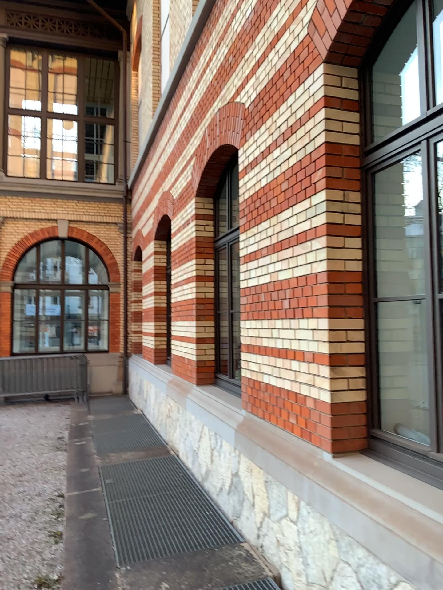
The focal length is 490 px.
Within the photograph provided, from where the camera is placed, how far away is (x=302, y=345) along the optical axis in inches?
126

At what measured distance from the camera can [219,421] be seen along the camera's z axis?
4645 mm

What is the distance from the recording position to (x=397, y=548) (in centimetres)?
208

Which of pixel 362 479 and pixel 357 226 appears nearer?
pixel 362 479

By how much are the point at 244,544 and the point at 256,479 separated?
515mm

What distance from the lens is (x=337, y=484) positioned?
2629 millimetres

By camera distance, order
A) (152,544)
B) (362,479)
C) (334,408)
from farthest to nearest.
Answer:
(152,544)
(334,408)
(362,479)

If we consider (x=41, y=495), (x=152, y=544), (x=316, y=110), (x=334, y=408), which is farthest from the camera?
(x=41, y=495)

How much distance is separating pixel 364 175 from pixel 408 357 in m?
1.17

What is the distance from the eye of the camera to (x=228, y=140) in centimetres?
473

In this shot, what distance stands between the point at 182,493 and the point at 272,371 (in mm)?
1862

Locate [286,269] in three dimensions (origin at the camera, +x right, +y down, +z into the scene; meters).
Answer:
(0.46, -0.13, 3.45)

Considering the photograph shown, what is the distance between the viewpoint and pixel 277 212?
142 inches

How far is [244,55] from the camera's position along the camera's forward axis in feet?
14.1

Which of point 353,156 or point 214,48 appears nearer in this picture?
point 353,156

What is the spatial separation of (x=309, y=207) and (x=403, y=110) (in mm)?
793

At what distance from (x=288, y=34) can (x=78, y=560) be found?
13.3 feet

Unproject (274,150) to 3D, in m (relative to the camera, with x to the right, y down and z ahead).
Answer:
(0.40, -1.04, 3.65)

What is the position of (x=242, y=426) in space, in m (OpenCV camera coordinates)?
(0.18, 1.16, 4.12)

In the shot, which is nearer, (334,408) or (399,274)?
(334,408)

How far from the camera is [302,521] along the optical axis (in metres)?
2.91

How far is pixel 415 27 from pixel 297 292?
64.6 inches

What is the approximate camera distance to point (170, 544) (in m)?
3.72
